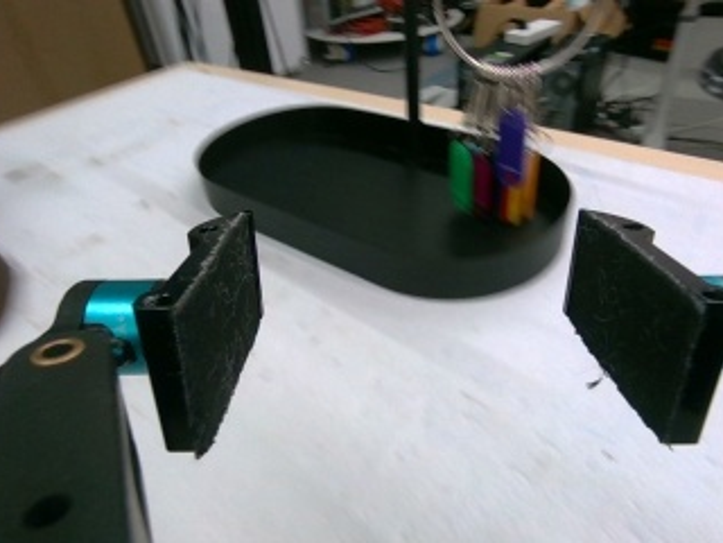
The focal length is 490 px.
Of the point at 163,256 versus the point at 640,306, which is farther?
the point at 163,256

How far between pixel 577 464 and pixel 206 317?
0.18 m

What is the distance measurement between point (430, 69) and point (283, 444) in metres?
2.66

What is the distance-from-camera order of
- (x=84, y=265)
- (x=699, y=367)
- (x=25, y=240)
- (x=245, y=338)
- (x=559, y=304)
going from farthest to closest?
(x=25, y=240) > (x=84, y=265) > (x=559, y=304) > (x=245, y=338) > (x=699, y=367)

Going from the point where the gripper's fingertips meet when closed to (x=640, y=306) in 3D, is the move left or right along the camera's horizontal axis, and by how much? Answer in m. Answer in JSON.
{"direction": "right", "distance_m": 0.037}

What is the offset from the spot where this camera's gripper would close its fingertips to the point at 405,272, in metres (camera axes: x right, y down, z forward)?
(0.013, -0.006, 0.163)

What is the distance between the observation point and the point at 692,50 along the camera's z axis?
1443 mm

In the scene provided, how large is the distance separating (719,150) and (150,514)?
6.560 ft

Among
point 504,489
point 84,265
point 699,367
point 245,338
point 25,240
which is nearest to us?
point 699,367

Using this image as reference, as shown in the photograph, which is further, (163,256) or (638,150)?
(638,150)

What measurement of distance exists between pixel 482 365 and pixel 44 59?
1911mm

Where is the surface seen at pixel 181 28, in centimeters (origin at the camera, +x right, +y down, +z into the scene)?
(-45.1, -61.2, 123.9)

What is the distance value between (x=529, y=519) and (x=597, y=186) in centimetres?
25.9

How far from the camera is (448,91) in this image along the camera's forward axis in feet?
6.17

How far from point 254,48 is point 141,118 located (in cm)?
99.8

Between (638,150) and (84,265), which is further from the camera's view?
(638,150)

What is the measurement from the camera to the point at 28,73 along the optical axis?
1601mm

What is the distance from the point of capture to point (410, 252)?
0.32 metres

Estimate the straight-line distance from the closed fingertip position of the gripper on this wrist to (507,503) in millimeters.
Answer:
122

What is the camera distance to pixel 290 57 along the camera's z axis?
2.46 m

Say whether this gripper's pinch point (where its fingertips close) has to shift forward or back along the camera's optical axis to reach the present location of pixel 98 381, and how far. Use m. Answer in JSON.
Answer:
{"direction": "back", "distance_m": 0.048}

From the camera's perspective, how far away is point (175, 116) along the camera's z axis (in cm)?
55.1

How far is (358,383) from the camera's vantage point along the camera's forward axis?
0.789ft

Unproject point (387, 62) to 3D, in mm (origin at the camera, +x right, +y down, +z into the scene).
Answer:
(147, -1166, 2726)

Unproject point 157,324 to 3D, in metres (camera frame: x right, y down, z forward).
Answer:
(-0.030, 0.008, 0.072)

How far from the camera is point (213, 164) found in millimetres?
419

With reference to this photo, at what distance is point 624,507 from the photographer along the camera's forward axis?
182mm
